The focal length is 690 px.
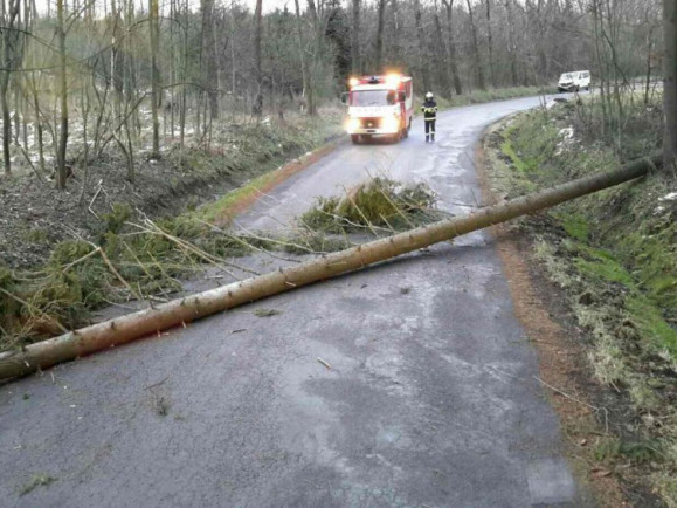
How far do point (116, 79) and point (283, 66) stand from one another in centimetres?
2116

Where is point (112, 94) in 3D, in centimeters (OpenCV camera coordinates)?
(-673, -476, 2032)

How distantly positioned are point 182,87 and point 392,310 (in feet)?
48.7

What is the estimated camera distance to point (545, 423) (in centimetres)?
587

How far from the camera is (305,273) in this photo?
9513 millimetres

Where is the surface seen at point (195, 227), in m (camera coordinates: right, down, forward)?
(-2.37, -0.44, 11.35)

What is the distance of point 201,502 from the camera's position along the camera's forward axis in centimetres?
497

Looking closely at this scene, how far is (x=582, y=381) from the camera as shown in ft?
21.7

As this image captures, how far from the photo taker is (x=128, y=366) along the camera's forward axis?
7.32 m

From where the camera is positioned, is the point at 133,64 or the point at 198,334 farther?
the point at 133,64

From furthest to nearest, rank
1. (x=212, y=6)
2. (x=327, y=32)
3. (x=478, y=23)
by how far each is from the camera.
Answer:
1. (x=478, y=23)
2. (x=327, y=32)
3. (x=212, y=6)

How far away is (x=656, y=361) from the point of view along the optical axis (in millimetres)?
7340

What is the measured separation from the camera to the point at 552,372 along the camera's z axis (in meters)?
6.78

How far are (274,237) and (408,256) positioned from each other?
2407 mm

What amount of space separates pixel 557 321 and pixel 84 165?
1021 centimetres

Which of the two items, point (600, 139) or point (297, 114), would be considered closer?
point (600, 139)

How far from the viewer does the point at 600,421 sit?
231 inches

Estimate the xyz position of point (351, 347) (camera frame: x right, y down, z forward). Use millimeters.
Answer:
(139, 1018, 7552)

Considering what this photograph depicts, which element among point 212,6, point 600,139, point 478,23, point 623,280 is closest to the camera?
point 623,280

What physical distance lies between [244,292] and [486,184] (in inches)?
350

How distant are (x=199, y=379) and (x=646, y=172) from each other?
10.4 meters

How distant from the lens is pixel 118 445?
5774 millimetres

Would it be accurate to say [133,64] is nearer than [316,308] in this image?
No
